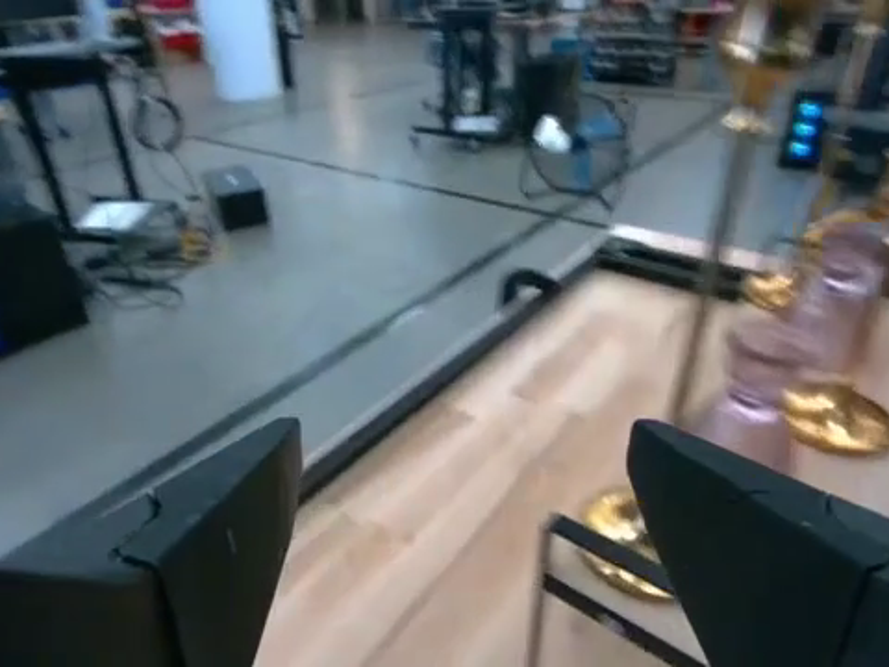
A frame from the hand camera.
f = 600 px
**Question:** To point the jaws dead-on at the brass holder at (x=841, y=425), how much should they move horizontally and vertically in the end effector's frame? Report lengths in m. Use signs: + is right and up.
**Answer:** 0.224, -0.100

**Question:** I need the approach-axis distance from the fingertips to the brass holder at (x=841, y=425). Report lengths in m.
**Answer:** 0.193

